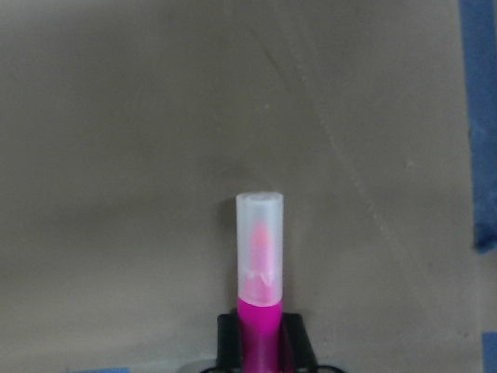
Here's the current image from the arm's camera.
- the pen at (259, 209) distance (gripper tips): 0.056 m
